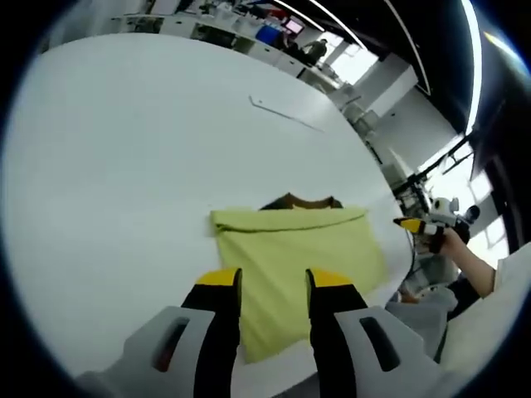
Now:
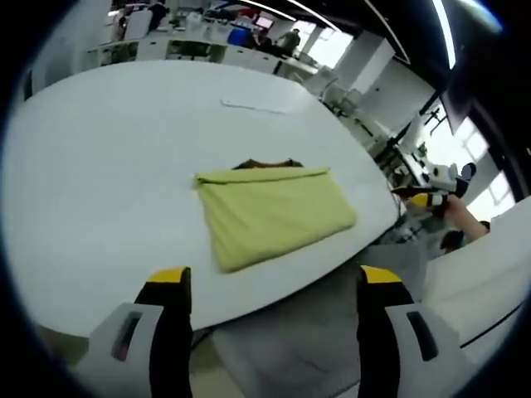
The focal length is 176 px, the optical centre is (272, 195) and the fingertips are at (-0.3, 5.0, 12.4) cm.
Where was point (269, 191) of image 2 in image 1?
[304, 243]
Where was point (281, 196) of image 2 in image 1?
[318, 248]
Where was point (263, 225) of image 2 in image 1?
[297, 288]
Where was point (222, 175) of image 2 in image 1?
[250, 220]
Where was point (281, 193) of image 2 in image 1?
[318, 244]
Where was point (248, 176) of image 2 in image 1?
[281, 222]
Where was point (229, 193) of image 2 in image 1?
[258, 245]
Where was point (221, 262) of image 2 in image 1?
[246, 346]
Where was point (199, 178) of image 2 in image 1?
[218, 224]
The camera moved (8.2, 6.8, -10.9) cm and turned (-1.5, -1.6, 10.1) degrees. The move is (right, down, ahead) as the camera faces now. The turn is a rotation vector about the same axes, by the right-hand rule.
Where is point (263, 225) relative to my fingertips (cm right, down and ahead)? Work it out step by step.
Same point in image 1: (297, 288)
Lens distortion: too large to triangulate
Depth by eye ≈ 31.2 cm
Right of the camera = (x - centre x) × depth / focal length = (263 - 272) × 31.2 / 176 = -1.6 cm
Down from the camera = (y - centre y) × depth / focal length = (225 - 195) × 31.2 / 176 = 5.3 cm
Offset = (right, down, depth) - fingertips = (-1.6, 5.3, 31.2) - (-0.3, 5.0, 12.4) = (-1.3, 0.3, 18.8) cm
Between the fingers? no
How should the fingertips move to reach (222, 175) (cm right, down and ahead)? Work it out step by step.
Same point in image 1: (250, 220)
Lens distortion: small
Without the rotation = (250, 220) rotated by (1.5, 1.6, -10.1) degrees = (259, 218)
Disparity in y = 218 - 175 = 43 px
Pixels from centre = 218 - 195 = 23 px
Depth = (focal length × move down - pixels from centre × move ahead) / disparity = (176 × 6.8 - 23 × (-10.9)) / 43 = (1196.8 - (-250.7)) / 43 = 1447.5 / 43 = 33.7 cm
Right of the camera ≈ -9.8 cm
Down from the camera ≈ -4.0 cm
Offset = (right, down, depth) - fingertips = (-9.8, -4.0, 33.7) - (-0.3, 5.0, 12.4) = (-9.5, -9.0, 21.3) cm
Between the fingers? no
